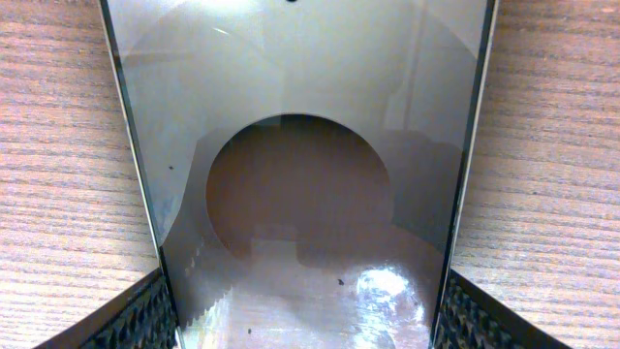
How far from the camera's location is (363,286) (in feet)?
0.294

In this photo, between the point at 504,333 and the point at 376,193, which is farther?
the point at 376,193

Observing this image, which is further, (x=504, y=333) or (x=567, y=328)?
(x=567, y=328)

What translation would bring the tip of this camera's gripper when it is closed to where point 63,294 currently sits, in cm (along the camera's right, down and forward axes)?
(-7.9, 0.5, 0.5)

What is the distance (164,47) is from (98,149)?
0.115 feet

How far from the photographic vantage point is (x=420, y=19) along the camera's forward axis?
2.53 inches

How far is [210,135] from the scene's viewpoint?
7.5cm

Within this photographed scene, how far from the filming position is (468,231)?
0.089m

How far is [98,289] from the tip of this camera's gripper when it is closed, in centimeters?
6.8

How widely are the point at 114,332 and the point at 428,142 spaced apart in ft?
0.259

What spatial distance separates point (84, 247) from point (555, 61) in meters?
0.136

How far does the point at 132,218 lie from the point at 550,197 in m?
0.117

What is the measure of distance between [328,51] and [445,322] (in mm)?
76

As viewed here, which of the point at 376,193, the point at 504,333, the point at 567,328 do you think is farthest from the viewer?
the point at 567,328

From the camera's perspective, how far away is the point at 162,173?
0.080 metres

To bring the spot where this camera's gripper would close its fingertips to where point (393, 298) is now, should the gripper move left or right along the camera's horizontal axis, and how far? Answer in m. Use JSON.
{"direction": "right", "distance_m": 0.024}

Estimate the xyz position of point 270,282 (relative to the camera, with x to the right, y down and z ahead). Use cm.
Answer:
(-1.2, 3.1, 9.0)

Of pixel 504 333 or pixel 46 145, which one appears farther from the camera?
pixel 46 145

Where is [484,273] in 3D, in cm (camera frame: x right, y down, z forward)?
(5.2, 3.0, 9.4)

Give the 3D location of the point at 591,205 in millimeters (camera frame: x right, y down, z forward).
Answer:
(76, 8, 85)

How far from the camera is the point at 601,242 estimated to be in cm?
9.0

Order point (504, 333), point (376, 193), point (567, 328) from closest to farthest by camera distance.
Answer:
point (504, 333) → point (376, 193) → point (567, 328)

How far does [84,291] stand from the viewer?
0.327ft

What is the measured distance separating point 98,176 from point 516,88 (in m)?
0.110

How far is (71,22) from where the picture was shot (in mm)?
71

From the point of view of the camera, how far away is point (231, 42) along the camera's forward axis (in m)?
0.067
